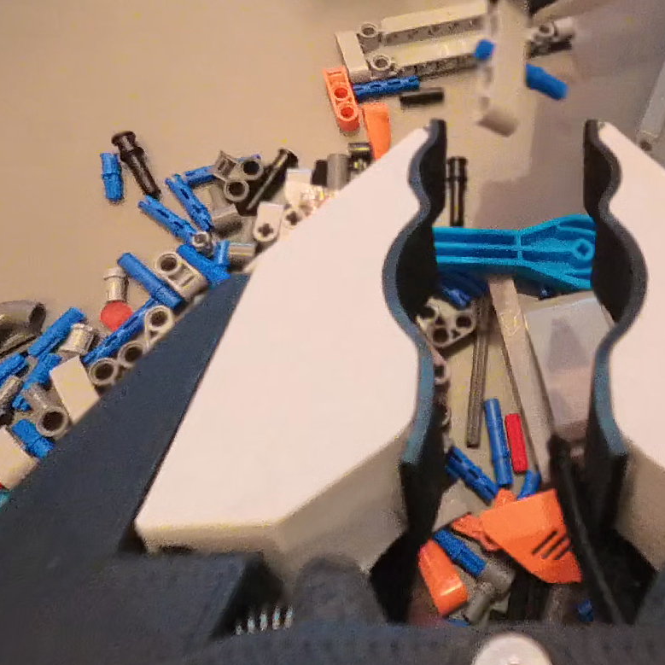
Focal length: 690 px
Between pixel (201, 162) and pixel (7, 644), the one more in the foreground is pixel (7, 644).
In this image, the depth of the short grey beam seen at (503, 72) is roughly 138 millimetres.
From the lens, pixel (653, 303) is about 81 millimetres away.
The camera's distance to pixel (639, 163) comes out to 105 millimetres.
The vector from pixel (402, 127) to the short grey beam seen at (503, 72) has a length of 102 millimetres.
Between pixel (46, 588) and pixel (402, 127), the one that comes first in depth is pixel (46, 588).
A straight line from pixel (7, 644) to pixel (201, 162) would be 191 millimetres long.
The camera's distance to pixel (32, 636) comes out to 69 millimetres.
